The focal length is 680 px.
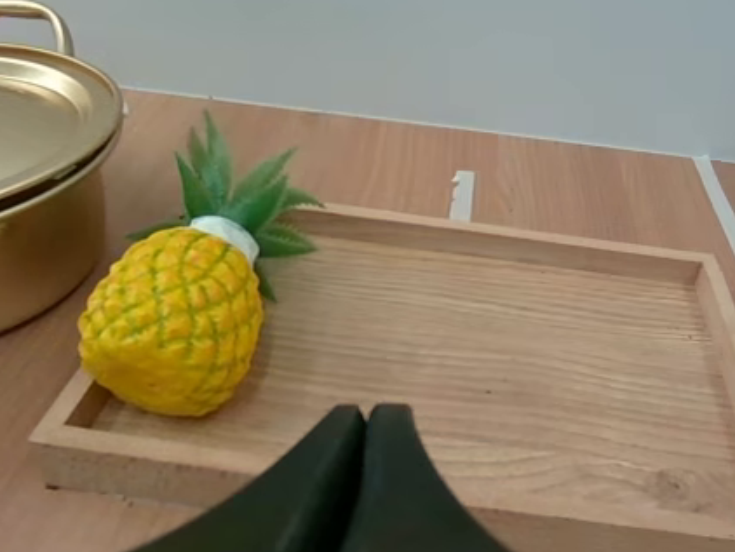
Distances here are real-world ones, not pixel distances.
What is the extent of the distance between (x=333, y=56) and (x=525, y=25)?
0.129m

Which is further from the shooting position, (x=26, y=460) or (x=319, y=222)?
(x=319, y=222)

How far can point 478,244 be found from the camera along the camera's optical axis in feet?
1.103

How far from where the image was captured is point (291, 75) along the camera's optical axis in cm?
46.8

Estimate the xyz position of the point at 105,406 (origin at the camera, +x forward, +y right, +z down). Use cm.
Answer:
(26.1, -9.5, 4.8)

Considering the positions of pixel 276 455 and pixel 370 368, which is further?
pixel 370 368

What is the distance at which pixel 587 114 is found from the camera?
445mm

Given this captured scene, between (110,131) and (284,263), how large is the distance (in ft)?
0.313

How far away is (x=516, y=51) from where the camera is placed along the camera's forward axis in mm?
426

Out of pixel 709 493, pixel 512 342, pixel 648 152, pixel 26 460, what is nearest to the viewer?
pixel 709 493

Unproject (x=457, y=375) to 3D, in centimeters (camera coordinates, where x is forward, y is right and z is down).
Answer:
(27.8, 3.7, 4.1)

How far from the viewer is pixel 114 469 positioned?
235mm

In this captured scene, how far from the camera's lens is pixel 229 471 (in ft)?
0.737

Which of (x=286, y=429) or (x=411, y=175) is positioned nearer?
(x=286, y=429)

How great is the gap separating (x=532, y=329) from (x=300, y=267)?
11.4 centimetres

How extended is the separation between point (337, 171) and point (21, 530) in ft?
0.835

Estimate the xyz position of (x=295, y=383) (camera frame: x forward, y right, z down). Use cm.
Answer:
(27.3, -2.8, 4.2)

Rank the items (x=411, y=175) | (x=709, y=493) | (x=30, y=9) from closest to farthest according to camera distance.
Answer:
(x=709, y=493) < (x=30, y=9) < (x=411, y=175)

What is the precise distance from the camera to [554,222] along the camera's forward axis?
38.4 centimetres

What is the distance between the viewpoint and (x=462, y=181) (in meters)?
0.414

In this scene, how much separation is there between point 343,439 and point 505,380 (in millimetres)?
187

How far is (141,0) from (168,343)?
31.7cm

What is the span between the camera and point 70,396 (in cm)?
24.8
